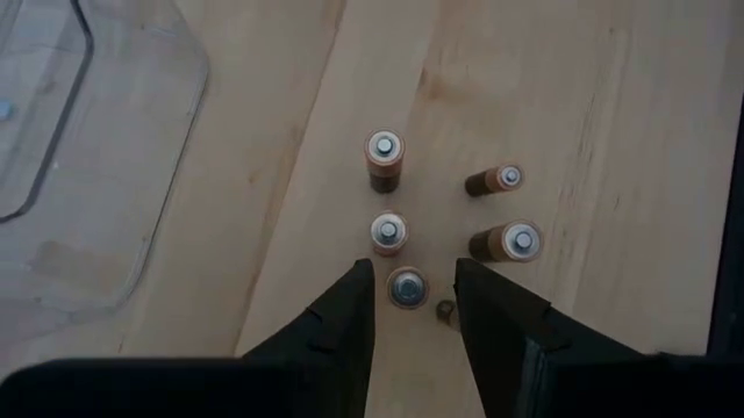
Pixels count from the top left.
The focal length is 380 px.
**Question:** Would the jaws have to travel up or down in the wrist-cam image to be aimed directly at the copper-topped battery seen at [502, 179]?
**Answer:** up

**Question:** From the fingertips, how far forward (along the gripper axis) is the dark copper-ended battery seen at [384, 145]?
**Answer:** about 0.031 m

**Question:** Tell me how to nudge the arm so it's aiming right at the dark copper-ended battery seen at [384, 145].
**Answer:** left: 0.007 m and up: 0.033 m

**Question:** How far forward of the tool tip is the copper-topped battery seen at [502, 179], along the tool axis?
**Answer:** about 0.031 m

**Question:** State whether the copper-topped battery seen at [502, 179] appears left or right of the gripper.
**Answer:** right

